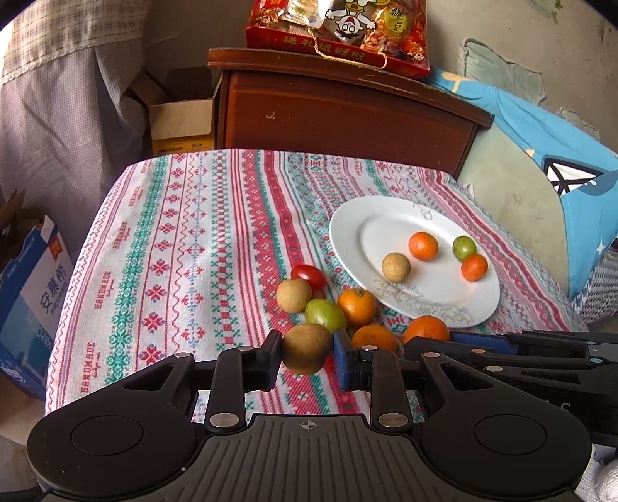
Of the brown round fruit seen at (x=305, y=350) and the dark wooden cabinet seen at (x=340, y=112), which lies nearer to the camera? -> the brown round fruit
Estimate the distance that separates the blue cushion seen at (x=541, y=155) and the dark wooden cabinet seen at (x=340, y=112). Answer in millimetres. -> 331 millimetres
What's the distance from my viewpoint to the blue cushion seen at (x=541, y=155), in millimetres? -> 321 millimetres
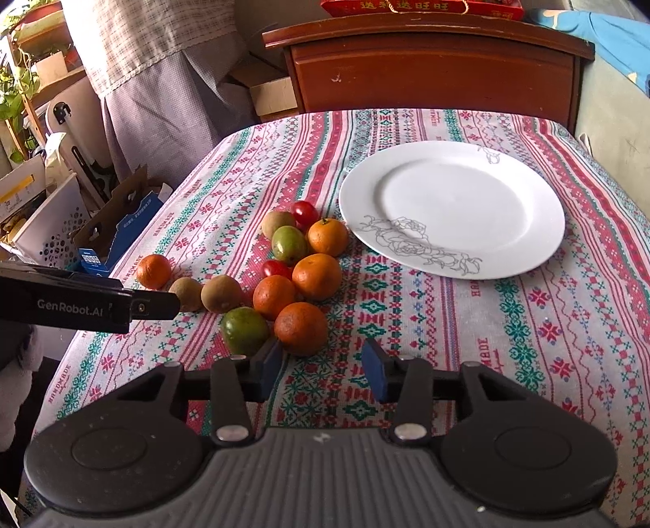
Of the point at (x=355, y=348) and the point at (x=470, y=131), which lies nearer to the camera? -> the point at (x=355, y=348)
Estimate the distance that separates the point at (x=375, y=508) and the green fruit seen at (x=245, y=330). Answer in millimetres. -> 142 millimetres
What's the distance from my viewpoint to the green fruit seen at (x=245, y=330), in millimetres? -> 170 millimetres
